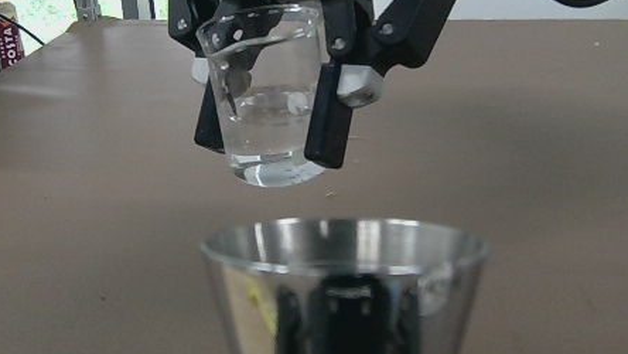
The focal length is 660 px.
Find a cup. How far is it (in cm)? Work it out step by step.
Pixel: (262, 50)
Endpoints: (256, 9), (286, 185)
Size in the image = √((286 - 256)² + (185 - 9)²) = 179 px
Real size ≈ 7.6 cm
Depth = focal length · real size / size in the image = 660 · 7.6 / 179 = 28.0 cm
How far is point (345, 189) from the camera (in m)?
0.587
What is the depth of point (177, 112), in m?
0.772
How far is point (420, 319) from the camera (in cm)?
15.5
